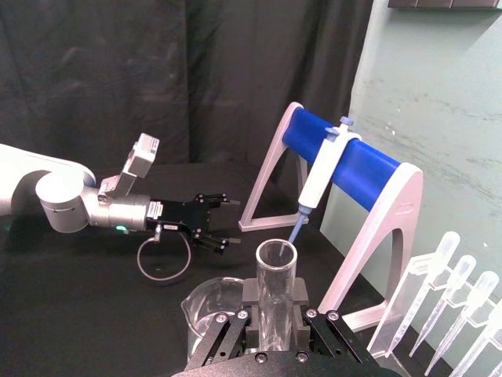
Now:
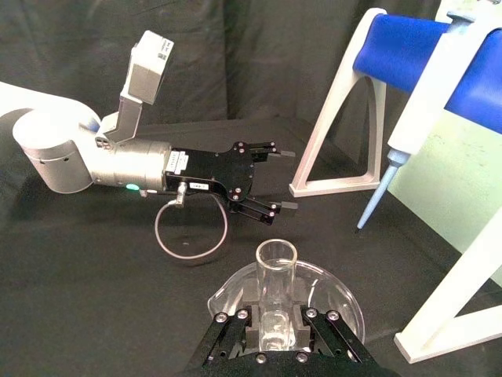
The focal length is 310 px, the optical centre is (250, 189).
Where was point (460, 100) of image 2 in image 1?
[338, 177]
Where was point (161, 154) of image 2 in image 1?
[143, 205]
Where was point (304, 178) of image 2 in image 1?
[250, 217]
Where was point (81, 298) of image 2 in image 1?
[79, 312]
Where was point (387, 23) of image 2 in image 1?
[302, 115]
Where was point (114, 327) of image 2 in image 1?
[107, 331]
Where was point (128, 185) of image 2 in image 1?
[117, 227]
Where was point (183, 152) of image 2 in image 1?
[158, 202]
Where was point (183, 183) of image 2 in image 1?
[159, 225]
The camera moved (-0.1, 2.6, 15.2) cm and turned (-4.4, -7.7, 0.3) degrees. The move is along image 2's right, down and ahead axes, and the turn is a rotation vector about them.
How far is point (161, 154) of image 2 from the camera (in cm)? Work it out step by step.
In image 1: (143, 205)
Lens distortion: small
With the camera's turn undone = (143, 205) rotated by (4.4, 7.7, -0.3) degrees = (188, 181)
Shift in x = 188 - 161 = 27 px
Pixels from centre = 188 - 250 = -62 px
Depth = (focal length * move right - pixels from centre * move ahead) / shift = (310 * (-0.1) - (-62) * 15.2) / 27 = (-31 - (-942.4)) / 27 = 911.4 / 27 = 33.8 cm
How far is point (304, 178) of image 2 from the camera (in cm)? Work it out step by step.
In image 1: (250, 217)
Lens distortion: small
With the camera's turn undone = (250, 217) rotated by (4.4, 7.7, -0.3) degrees = (292, 193)
Shift in y = 193 - 178 = 15 px
Pixels from centre = 193 - 189 = 4 px
Depth = (focal length * move down - pixels from centre * move ahead) / shift = (310 * 2.6 - 4 * 15.2) / 15 = (806 - 60.8) / 15 = 745.2 / 15 = 49.7 cm
